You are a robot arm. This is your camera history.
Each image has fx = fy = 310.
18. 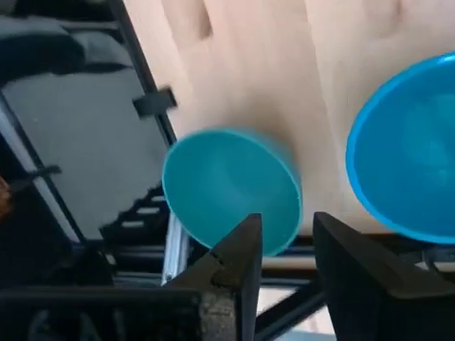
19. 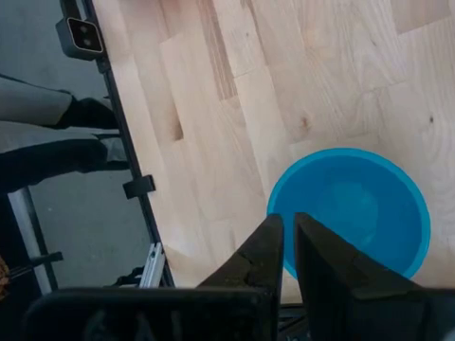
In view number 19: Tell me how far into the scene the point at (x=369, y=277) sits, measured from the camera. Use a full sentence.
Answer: The image puts the point at (x=369, y=277) at a depth of 2.3 inches.
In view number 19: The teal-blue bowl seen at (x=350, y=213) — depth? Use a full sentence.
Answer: The teal-blue bowl seen at (x=350, y=213) appears at a camera distance of 13.3 inches.
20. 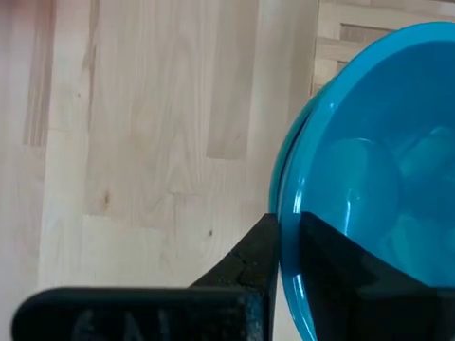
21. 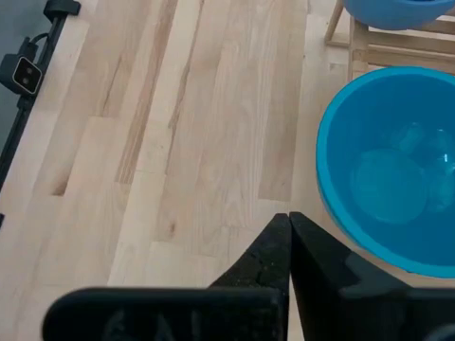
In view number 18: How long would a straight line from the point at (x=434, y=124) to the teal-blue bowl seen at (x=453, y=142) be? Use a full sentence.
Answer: Measured point to point, the point at (x=434, y=124) and the teal-blue bowl seen at (x=453, y=142) are 0.9 inches apart.
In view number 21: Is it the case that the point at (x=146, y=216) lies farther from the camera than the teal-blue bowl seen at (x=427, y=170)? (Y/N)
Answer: Y
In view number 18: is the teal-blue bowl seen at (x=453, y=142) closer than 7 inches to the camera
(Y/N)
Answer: N
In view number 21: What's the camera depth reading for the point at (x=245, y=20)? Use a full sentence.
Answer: The point at (x=245, y=20) appears at a camera distance of 21.6 inches.
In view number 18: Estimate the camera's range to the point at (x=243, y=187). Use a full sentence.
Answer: The point at (x=243, y=187) lies at roughly 14.5 inches from the camera.
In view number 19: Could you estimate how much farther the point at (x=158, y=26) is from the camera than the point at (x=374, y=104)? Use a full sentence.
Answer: Behind the point at (x=374, y=104), at a greater camera distance, sits the point at (x=158, y=26), by 4.2 inches.
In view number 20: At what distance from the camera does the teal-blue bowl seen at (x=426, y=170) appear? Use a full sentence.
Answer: The teal-blue bowl seen at (x=426, y=170) lies at roughly 6.2 inches from the camera.
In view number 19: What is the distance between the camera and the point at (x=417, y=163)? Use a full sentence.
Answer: The z-distance from the camera to the point at (x=417, y=163) is 11.9 inches.
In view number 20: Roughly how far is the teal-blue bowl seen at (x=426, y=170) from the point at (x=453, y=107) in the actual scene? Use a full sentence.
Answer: The point at (x=453, y=107) lies at a distance from the teal-blue bowl seen at (x=426, y=170) of about 1.4 inches.
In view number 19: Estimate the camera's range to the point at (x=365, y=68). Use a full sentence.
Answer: From the lens, the point at (x=365, y=68) is about 12.3 inches away.
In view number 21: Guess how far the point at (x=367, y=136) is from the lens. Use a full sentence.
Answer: The camera sees the point at (x=367, y=136) at a depth of 10.1 inches.
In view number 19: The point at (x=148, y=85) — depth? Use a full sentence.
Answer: The camera is separated from the point at (x=148, y=85) by 17.5 inches.
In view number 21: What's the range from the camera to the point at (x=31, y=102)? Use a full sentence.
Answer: The z-distance from the camera to the point at (x=31, y=102) is 20.2 inches.
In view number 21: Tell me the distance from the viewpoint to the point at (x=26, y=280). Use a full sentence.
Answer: Seen from the camera, the point at (x=26, y=280) lies at a depth of 17.0 inches.
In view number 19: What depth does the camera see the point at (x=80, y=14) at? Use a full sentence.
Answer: Seen from the camera, the point at (x=80, y=14) lies at a depth of 18.1 inches.
